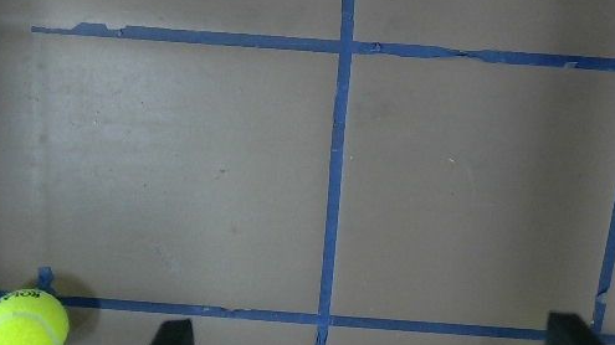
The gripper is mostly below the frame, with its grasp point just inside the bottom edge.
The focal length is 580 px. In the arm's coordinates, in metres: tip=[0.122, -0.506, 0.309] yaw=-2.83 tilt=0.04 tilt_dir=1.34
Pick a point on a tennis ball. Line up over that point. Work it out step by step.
Tennis ball: at (20, 333)
Spot straight below the gripper: (346, 136)
Gap right in the image ≈ -0.259 m
Gap up in the image ≈ -0.141 m
Image right, in the arm's axes = (cos(yaw), sin(yaw)) = (cos(-2.83), sin(-2.83)) = (-0.952, -0.307)
Image up, in the arm's axes = (-sin(yaw), cos(yaw)) = (0.307, -0.952)
Move = gap right × image right + gap up × image up = -0.259 × (-0.952, -0.307) + (-0.141) × (0.307, -0.952) = (0.203, 0.214) m
New position = tip + move = (0.122, -0.506) + (0.203, 0.214) = (0.325, -0.292) m
Length of the move = √(0.203² + 0.214²) = 0.295 m
Lined up before the move (within 0.02 m)? 0.295 ≥ 0.02, so no
